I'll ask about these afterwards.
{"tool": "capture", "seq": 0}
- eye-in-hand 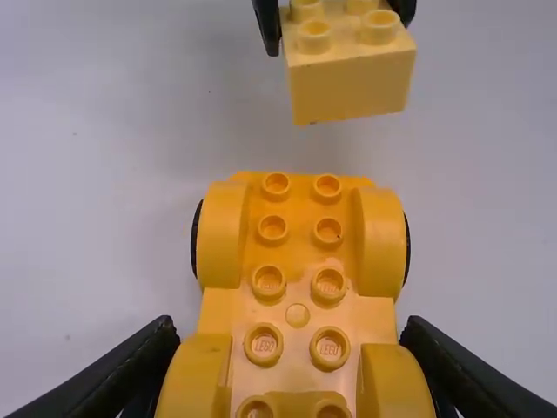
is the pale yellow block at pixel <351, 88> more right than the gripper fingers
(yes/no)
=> Yes.
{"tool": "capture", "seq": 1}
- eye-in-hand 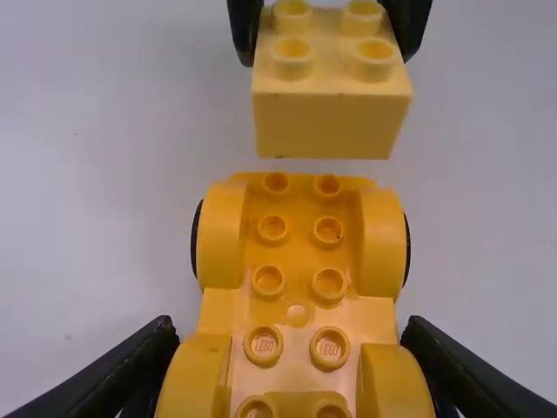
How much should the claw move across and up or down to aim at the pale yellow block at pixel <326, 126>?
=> Right: 8 millimetres / up: 57 millimetres.
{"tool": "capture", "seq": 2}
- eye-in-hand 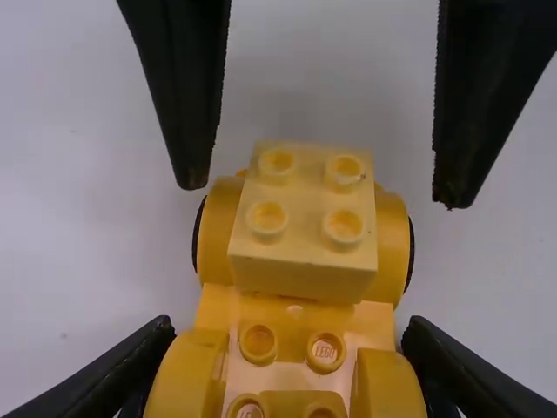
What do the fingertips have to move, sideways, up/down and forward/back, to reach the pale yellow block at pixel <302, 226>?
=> Right: 3 millimetres / up: 35 millimetres / back: 2 millimetres.
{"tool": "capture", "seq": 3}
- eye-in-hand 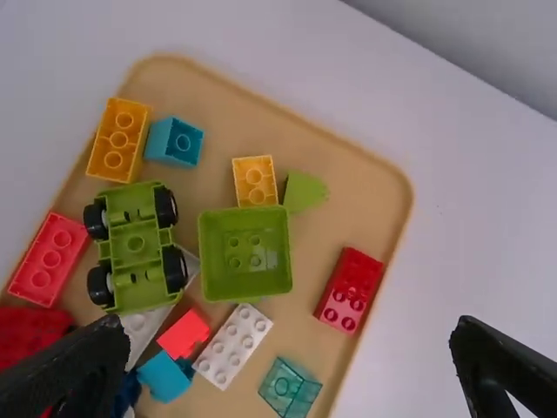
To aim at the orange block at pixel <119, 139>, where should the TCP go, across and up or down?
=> Left: 130 millimetres / up: 7 millimetres.
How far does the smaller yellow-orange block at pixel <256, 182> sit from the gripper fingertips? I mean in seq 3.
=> About 189 millimetres.
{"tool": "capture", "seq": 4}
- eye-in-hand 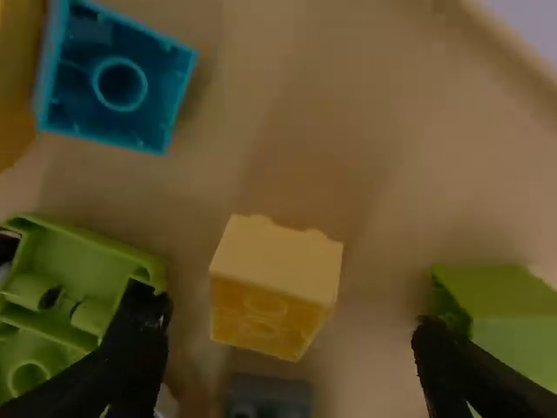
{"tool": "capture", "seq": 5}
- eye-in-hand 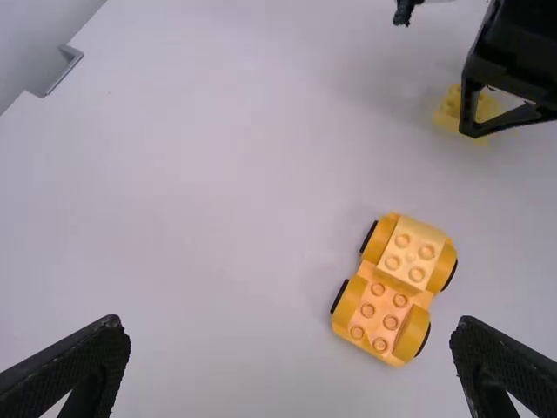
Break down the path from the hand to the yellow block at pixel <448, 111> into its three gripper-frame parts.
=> Right: 135 millimetres / up: 24 millimetres / forward: 218 millimetres.
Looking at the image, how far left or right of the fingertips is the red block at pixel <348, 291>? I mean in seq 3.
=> Right: 50 millimetres.
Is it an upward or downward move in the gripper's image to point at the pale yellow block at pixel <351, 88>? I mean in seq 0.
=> Up.
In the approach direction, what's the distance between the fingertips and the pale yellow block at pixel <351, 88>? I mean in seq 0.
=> About 23 millimetres.
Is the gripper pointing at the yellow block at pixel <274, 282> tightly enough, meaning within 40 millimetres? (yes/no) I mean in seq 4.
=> Yes.
